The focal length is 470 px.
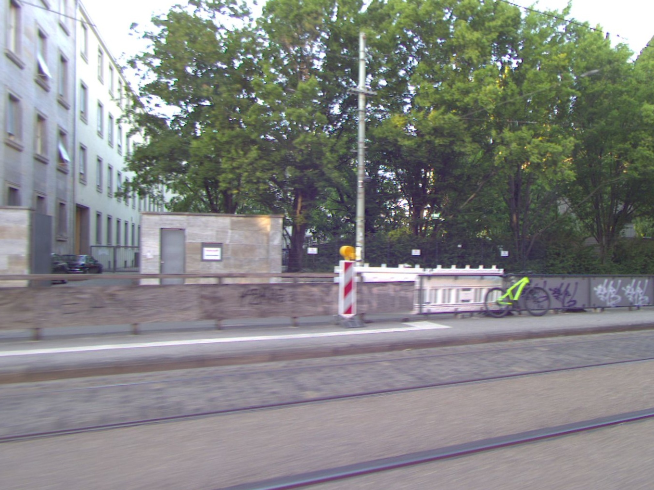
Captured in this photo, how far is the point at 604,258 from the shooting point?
26.5 m

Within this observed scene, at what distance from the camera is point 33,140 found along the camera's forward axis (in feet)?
88.4

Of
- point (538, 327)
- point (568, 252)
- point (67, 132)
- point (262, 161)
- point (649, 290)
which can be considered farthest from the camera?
point (67, 132)

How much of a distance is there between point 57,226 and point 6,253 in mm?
12079

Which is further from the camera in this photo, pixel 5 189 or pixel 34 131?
pixel 34 131

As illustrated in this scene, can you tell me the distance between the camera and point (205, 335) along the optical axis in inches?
298

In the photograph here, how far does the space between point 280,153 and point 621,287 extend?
1327 cm

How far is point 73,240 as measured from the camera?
116 feet

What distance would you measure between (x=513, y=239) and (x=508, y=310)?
1484 cm

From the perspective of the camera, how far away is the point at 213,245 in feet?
66.4

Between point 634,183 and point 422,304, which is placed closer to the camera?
point 422,304

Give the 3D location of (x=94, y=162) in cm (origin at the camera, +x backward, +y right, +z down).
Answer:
(-3759, -1792, -611)

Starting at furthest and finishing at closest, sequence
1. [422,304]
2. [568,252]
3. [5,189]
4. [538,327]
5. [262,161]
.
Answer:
[568,252] → [5,189] → [262,161] → [422,304] → [538,327]

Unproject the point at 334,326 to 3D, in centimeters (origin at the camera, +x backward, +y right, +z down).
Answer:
(-868, 15, 145)

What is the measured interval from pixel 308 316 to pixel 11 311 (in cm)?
502

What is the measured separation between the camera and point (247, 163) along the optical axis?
19036 millimetres

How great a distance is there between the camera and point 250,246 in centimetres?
2049

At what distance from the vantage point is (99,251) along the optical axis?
39.2 m

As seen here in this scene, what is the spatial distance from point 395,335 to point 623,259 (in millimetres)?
25107

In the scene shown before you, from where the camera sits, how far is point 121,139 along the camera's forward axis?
46.7 meters

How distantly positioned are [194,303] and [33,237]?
568 inches

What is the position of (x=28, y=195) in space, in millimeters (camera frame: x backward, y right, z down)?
(-25422, -15508, -2448)

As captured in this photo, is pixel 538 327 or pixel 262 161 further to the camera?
pixel 262 161
